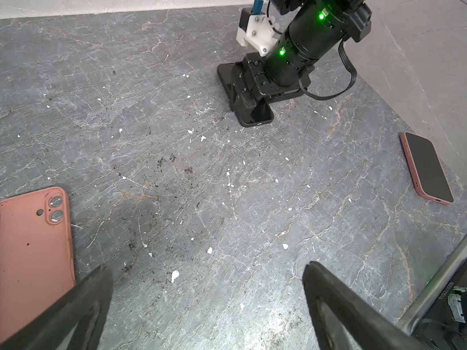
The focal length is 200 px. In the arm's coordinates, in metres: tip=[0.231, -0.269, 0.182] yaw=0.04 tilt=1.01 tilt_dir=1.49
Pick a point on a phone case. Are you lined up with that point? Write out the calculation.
Phone case: pixel (31, 275)
Going straight down, the gripper lands at: (180, 285)
Offset right in the image ≈ -0.163 m
Offset up in the image ≈ 0.010 m
Image right, in the arm's axes = (cos(yaw), sin(yaw)) = (cos(0.04), sin(0.04)) = (0.999, 0.040)
Image up, in the arm's axes = (-sin(yaw), cos(yaw)) = (-0.040, 0.999)
Move = offset right × image right + offset up × image up = -0.163 × (0.999, 0.040) + 0.010 × (-0.040, 0.999) = (-0.163, 0.003) m
Goal = tip + move = (0.231, -0.269) + (-0.163, 0.003) = (0.068, -0.266) m
Length of the move = √((-0.163)² + 0.003²) = 0.163 m
Lined up (within 0.02 m)? 0.163 ≥ 0.02, so no
